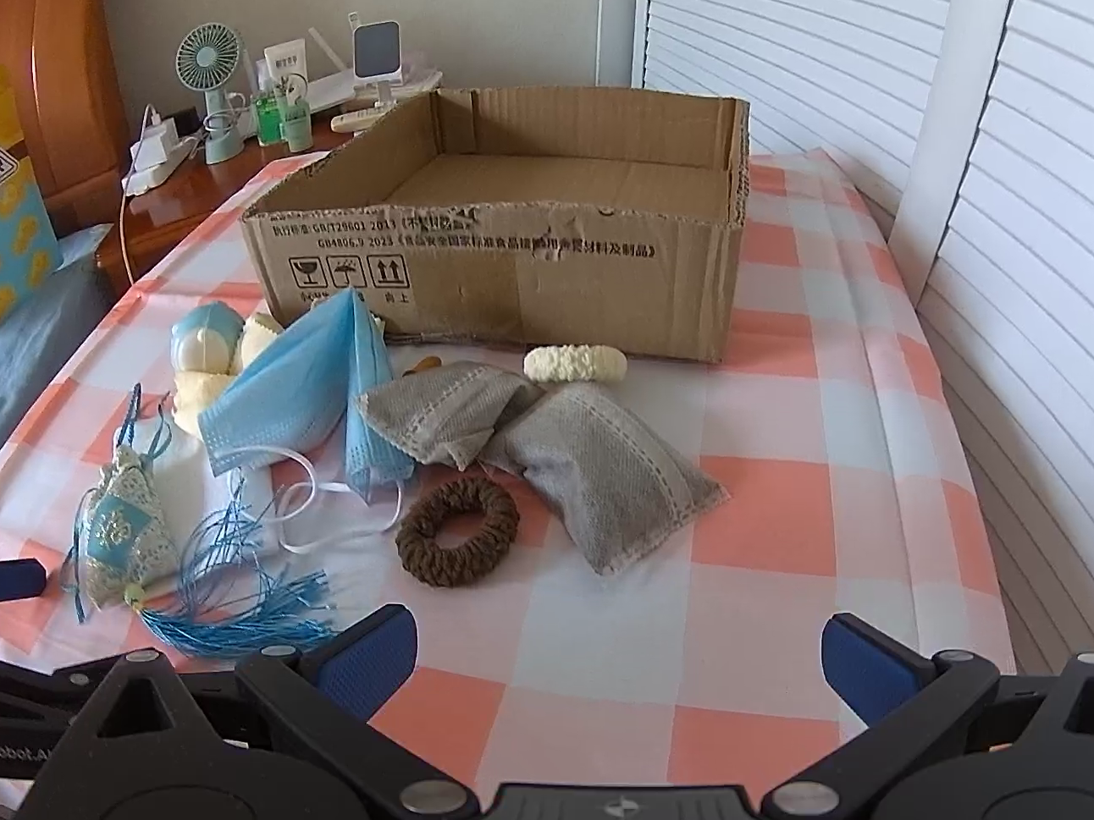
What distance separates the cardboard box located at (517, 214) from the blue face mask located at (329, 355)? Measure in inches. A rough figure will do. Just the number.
4
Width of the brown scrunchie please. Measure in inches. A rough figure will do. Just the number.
2
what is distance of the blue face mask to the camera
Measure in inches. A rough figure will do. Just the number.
10
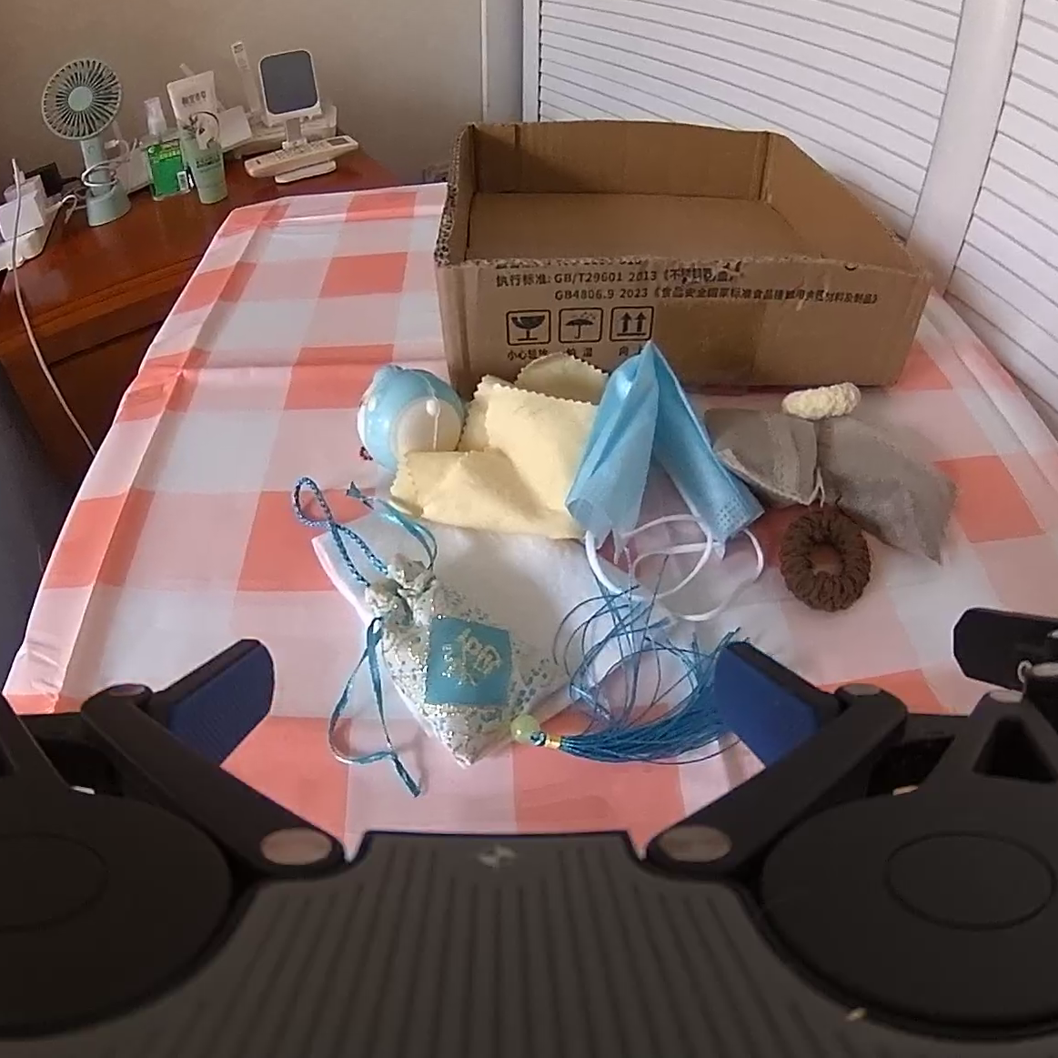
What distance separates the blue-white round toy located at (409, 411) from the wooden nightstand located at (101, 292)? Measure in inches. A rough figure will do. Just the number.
19
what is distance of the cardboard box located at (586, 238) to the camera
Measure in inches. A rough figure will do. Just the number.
17
